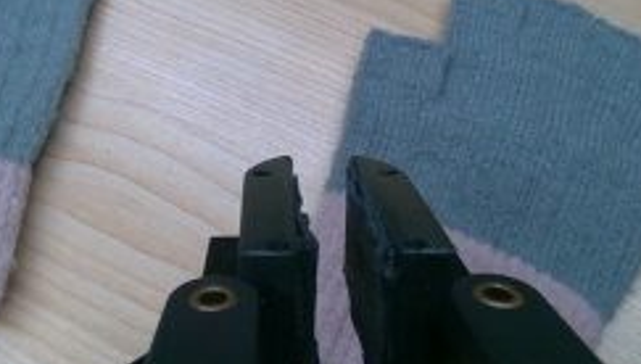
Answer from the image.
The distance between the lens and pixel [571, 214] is 18.5 centimetres.
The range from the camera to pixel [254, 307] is 6.8 centimetres.
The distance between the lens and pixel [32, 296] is 17.3 centimetres.
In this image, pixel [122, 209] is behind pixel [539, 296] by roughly 11.4 centimetres.
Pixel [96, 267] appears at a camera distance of 17.7 centimetres.
